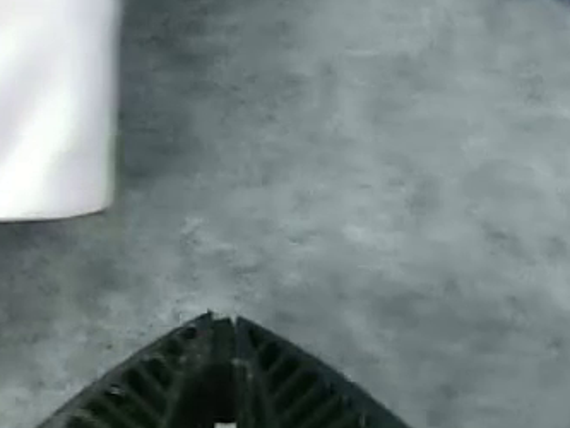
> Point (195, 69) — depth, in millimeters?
148 millimeters
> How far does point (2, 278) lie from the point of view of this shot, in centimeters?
14.5 centimeters
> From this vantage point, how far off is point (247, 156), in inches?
5.7 inches
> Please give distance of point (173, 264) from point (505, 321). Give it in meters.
0.061 meters
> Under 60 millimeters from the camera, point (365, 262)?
no
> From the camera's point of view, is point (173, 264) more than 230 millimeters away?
no
